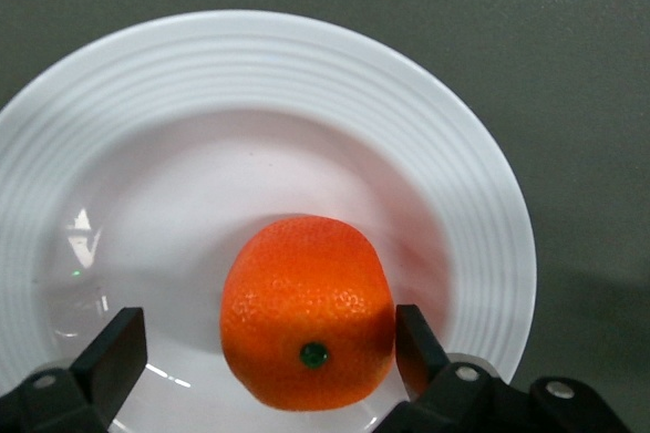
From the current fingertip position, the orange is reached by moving 0.5 inches to the right, 0.7 inches up and 1.2 inches back.
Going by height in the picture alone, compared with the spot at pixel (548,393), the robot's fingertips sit higher.
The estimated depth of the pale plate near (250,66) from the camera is 5.9 inches.
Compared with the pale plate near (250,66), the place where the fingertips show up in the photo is lower.
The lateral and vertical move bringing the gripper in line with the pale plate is 0.3 inches to the left and 3.9 inches up.
